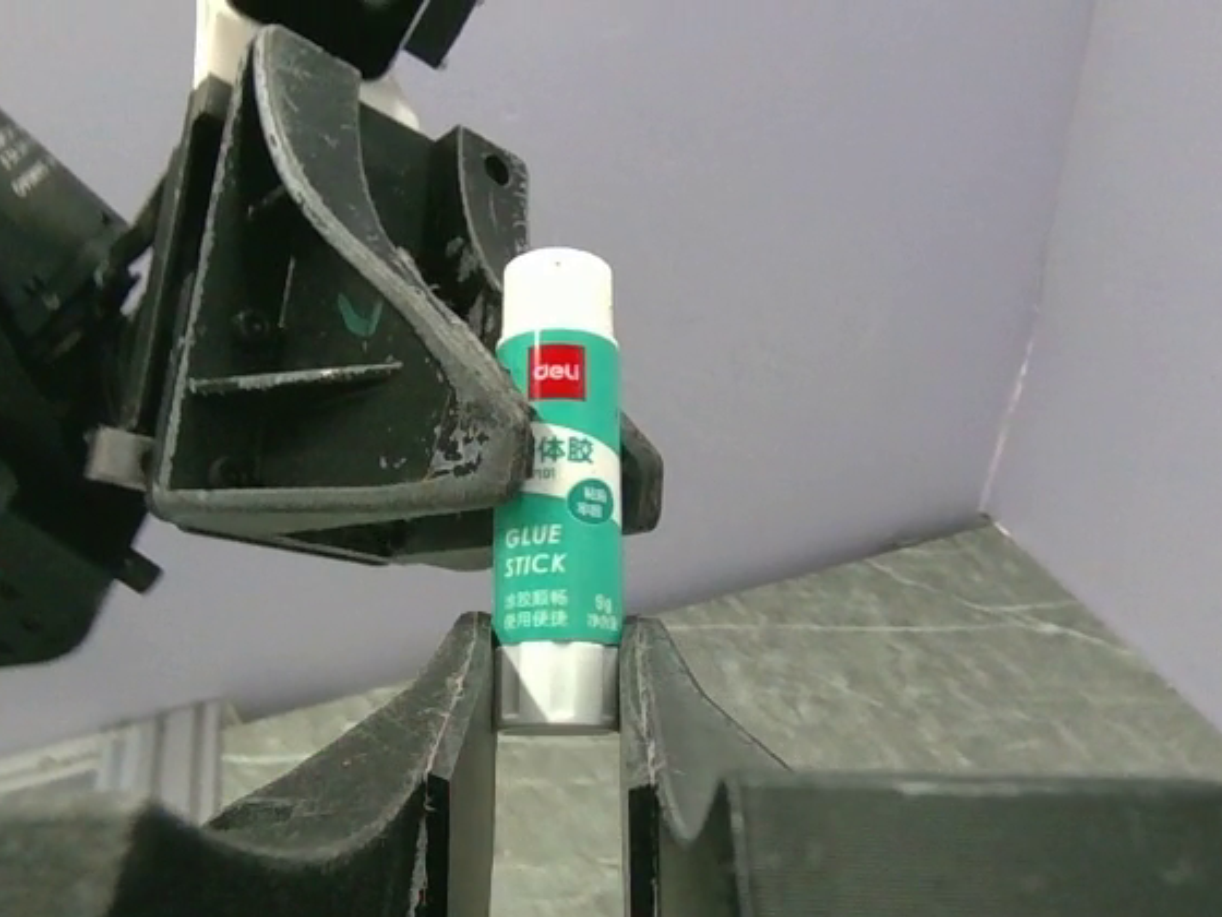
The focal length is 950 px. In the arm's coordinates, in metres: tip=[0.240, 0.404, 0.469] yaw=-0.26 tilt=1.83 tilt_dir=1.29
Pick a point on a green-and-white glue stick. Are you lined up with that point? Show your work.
Green-and-white glue stick: pixel (561, 518)
Going straight down, the gripper lands at: (571, 638)
Offset right in the image ≈ 0.001 m
Offset up in the image ≈ 0.004 m
Image right, in the arm's axes = (cos(yaw), sin(yaw)) = (cos(-0.26), sin(-0.26)) = (0.966, -0.257)
Image up, in the arm's axes = (-sin(yaw), cos(yaw)) = (0.257, 0.966)
Move = offset right × image right + offset up × image up = 0.001 × (0.966, -0.257) + 0.004 × (0.257, 0.966) = (0.002, 0.004) m
New position = tip + move = (0.240, 0.404) + (0.002, 0.004) = (0.242, 0.408) m
Length of the move = √(0.002² + 0.004²) = 0.004 m
Lined up (within 0.02 m)? 0.004 < 0.02, so yes
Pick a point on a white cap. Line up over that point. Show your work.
White cap: pixel (555, 282)
Going straight down, the gripper lands at: (571, 638)
Offset right in the image ≈ 0.001 m
Offset up in the image ≈ 0.034 m
Image right, in the arm's axes = (cos(yaw), sin(yaw)) = (cos(-0.26), sin(-0.26)) = (0.966, -0.257)
Image up, in the arm's axes = (-sin(yaw), cos(yaw)) = (0.257, 0.966)
Move = offset right × image right + offset up × image up = 0.001 × (0.966, -0.257) + 0.034 × (0.257, 0.966) = (0.010, 0.033) m
New position = tip + move = (0.240, 0.404) + (0.010, 0.033) = (0.250, 0.437) m
Length of the move = √(0.010² + 0.033²) = 0.034 m
Lined up already (within 0.02 m)? 0.034 ≥ 0.02, so no
